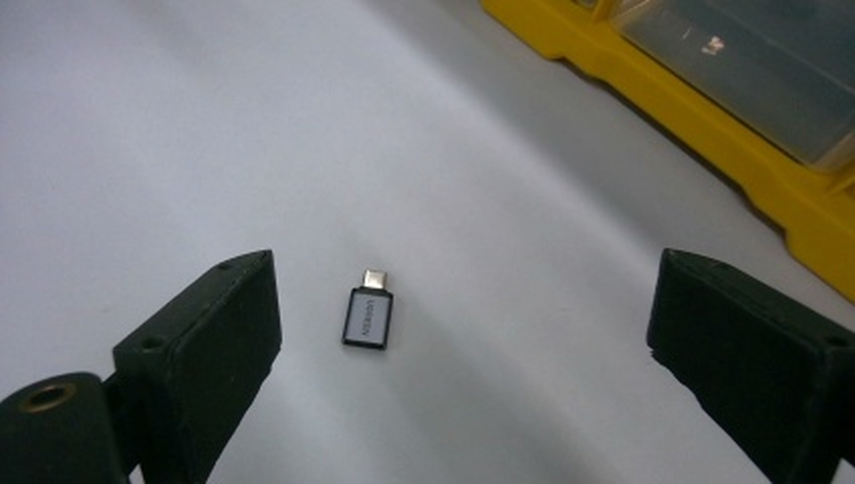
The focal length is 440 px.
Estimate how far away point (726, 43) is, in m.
0.17
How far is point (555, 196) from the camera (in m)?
0.18
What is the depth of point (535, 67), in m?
0.22
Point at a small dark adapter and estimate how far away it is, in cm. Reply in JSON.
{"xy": [370, 307], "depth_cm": 14.6}
